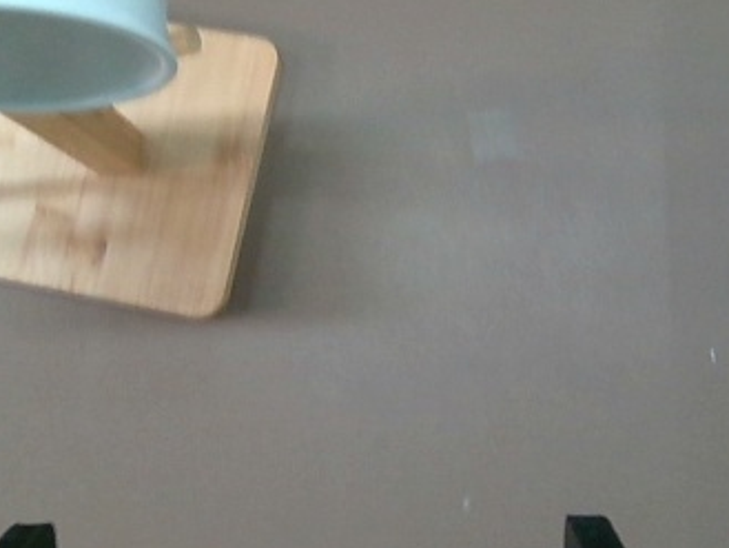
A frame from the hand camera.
what depth is the spot at x=185, y=242 at
Answer in m.

0.467 m

what depth is the spot at x=373, y=360 at
Answer in m.

0.459 m

what depth is the spot at x=189, y=85 at
Answer in m.

0.479 m

what depth is the spot at x=461, y=29 at
Answer in m.

0.480 m

what depth is the spot at x=271, y=18 at
Answer in m.

0.491 m

